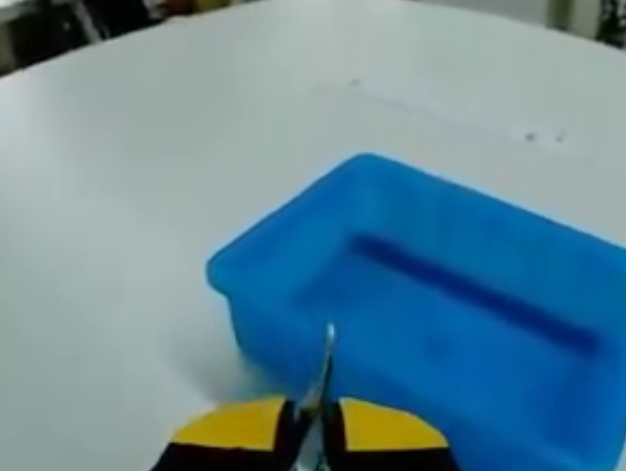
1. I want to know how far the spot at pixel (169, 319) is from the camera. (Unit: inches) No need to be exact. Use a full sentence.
The spot at pixel (169, 319) is at a depth of 9 in.
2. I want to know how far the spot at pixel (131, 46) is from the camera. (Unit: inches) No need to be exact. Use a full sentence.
The spot at pixel (131, 46) is at a depth of 25 in.
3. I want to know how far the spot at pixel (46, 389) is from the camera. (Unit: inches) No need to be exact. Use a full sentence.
The spot at pixel (46, 389) is at a depth of 7 in.
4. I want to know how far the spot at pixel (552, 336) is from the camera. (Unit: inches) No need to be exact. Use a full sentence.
The spot at pixel (552, 336) is at a depth of 8 in.
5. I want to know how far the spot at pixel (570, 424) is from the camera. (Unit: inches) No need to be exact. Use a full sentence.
The spot at pixel (570, 424) is at a depth of 7 in.
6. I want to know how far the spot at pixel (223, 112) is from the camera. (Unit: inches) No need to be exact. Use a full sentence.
The spot at pixel (223, 112) is at a depth of 16 in.
